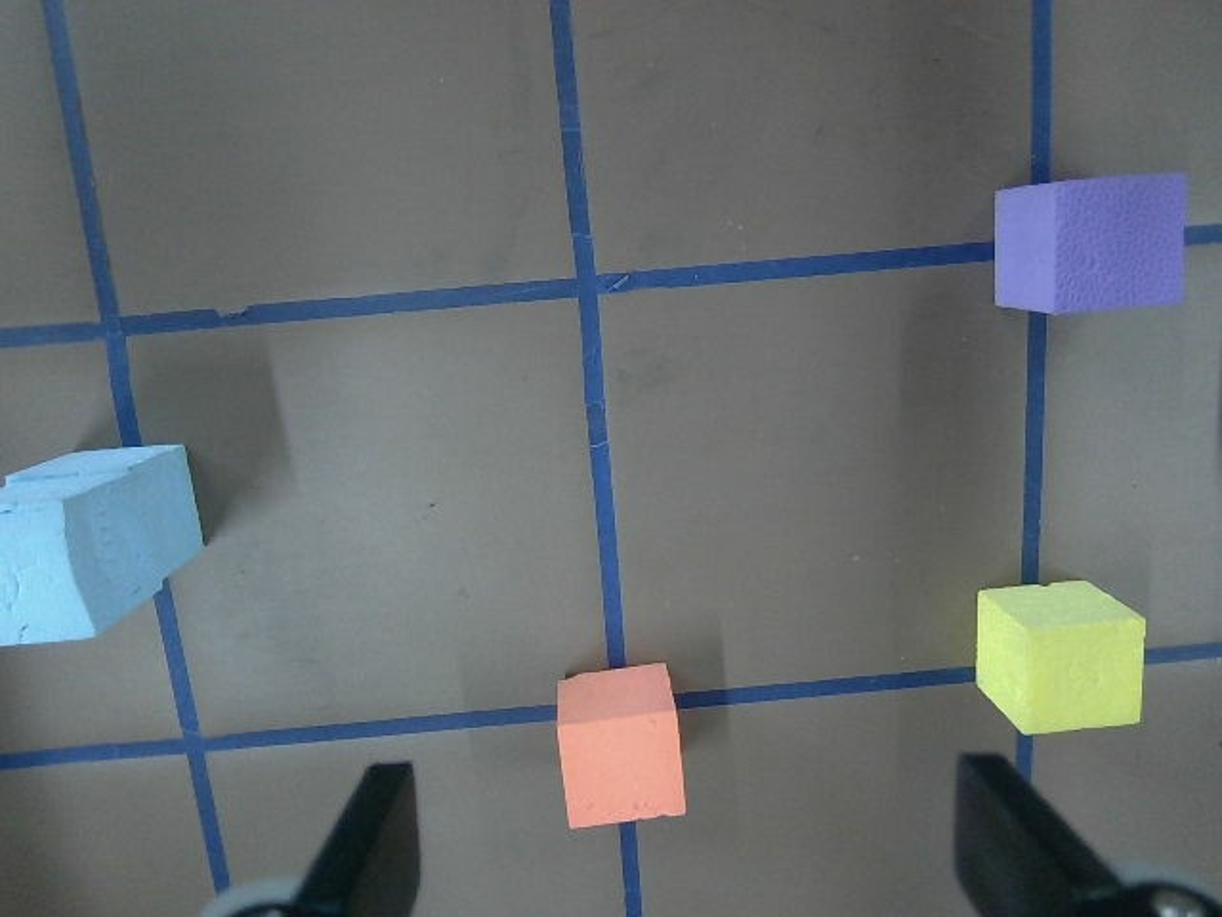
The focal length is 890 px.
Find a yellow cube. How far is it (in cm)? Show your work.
Location: (1058, 648)
Opposite edges: (1060, 583), (1060, 730)
Size in pixels = 730 - 583 = 147 px
Actual size ≈ 8.0 cm
Distance = focal length × actual size / size in pixels = 890 × 8.0 / 147 = 48.4 cm
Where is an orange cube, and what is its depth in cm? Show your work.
Location: (617, 721)
Opposite edges: (610, 671), (629, 820)
Size in pixels = √((629 - 610)² + (820 - 671)²) = 150 px
Actual size ≈ 7.8 cm
Distance = focal length × actual size / size in pixels = 890 × 7.8 / 150 = 46.3 cm
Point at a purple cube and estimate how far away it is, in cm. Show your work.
Location: (1093, 243)
Opposite edges: (1087, 180), (1095, 309)
Size in pixels = √((1095 - 1087)² + (309 - 180)²) = 129 px
Actual size ≈ 5.8 cm
Distance = focal length × actual size / size in pixels = 890 × 5.8 / 129 = 40.0 cm
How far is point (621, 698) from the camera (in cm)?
46.8
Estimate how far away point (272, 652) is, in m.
0.496
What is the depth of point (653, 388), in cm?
47.1
